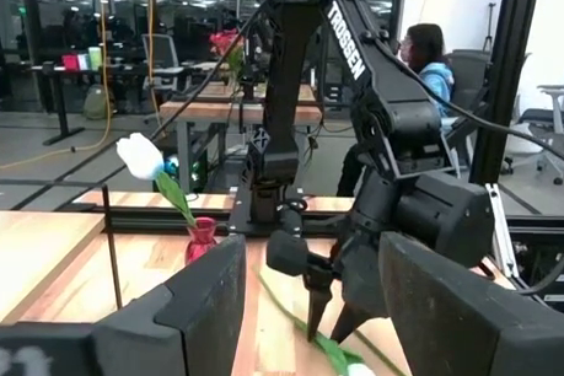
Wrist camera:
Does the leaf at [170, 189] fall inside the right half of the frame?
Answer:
no
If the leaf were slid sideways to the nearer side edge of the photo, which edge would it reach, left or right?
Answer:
left
